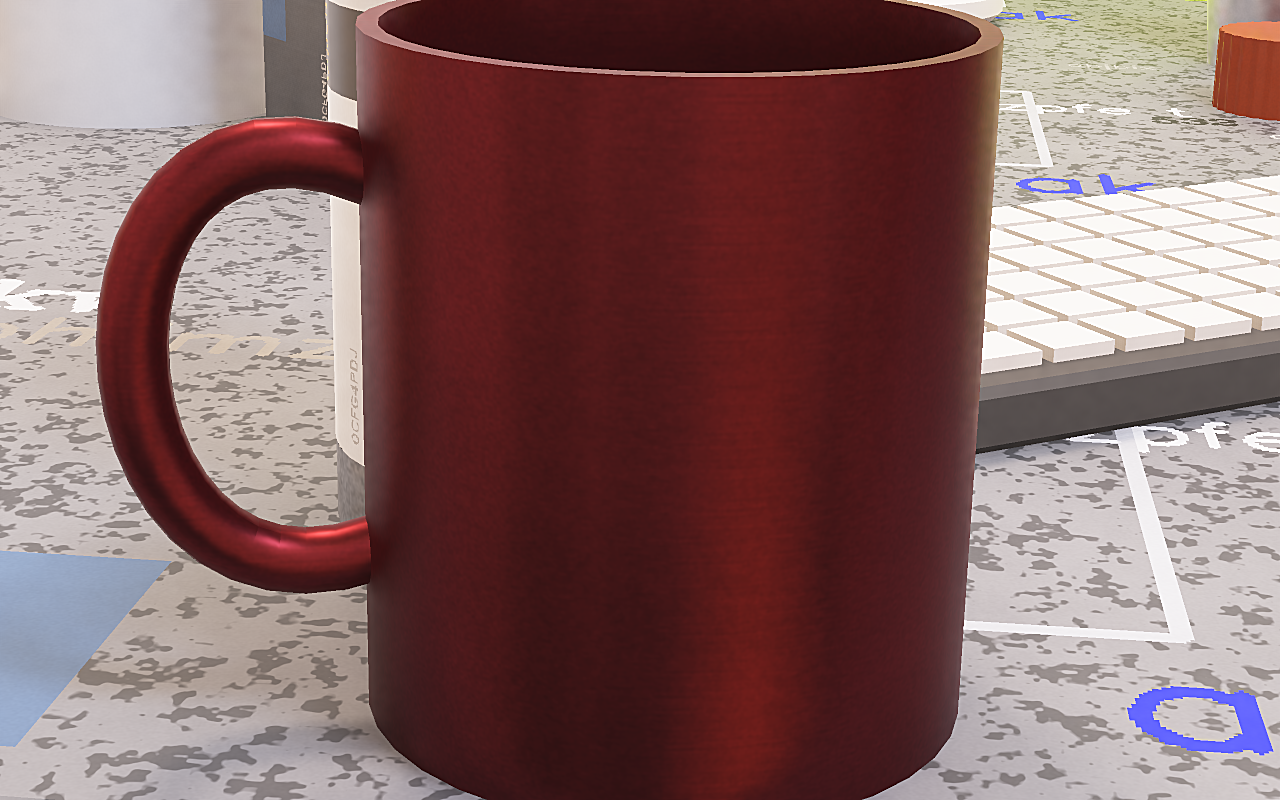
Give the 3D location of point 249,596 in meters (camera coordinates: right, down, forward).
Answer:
(-0.065, 0.033, 0.373)

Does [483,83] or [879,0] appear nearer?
[483,83]

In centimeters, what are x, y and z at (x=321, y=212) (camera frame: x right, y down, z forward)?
(-9.1, -5.4, 64.0)

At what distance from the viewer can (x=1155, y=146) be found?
0.755 metres

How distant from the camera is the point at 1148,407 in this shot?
18.32 inches

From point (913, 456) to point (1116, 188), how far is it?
414mm

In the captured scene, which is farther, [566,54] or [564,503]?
[566,54]

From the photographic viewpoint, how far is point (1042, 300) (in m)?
0.497

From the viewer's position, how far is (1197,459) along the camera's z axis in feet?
1.472

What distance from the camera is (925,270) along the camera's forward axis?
0.953 ft

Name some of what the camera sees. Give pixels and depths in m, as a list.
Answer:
- mug [627,385]: 0.281 m

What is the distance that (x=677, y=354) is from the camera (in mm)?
280

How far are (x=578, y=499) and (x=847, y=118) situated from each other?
0.194 feet

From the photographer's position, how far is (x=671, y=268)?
27.6 cm

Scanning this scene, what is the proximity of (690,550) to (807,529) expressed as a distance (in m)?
0.016

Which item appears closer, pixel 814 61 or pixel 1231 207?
pixel 814 61

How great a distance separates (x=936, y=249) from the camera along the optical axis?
291mm

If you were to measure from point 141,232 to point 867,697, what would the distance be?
0.383 ft
